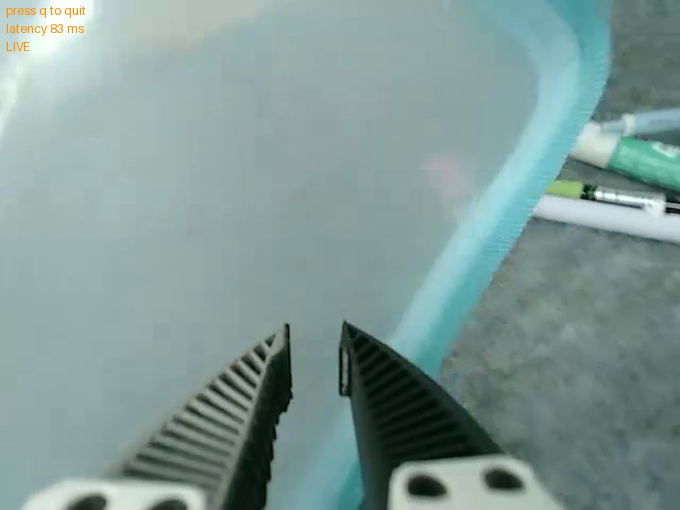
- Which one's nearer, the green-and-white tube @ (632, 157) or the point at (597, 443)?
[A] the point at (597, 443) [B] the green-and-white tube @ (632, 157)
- [A] the point at (597, 443)
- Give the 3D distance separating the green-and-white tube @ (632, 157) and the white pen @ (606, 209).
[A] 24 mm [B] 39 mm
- [B] 39 mm
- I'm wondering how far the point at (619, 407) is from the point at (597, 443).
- 16 mm.
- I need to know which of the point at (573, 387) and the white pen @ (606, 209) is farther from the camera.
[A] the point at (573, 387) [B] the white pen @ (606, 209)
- [B] the white pen @ (606, 209)
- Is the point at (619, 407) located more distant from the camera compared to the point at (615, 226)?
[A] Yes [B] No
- [B] No
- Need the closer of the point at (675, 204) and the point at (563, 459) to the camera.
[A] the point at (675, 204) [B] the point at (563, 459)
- [B] the point at (563, 459)
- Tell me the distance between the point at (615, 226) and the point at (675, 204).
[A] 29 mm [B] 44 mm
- [A] 29 mm
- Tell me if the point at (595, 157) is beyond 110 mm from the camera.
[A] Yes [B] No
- [A] Yes
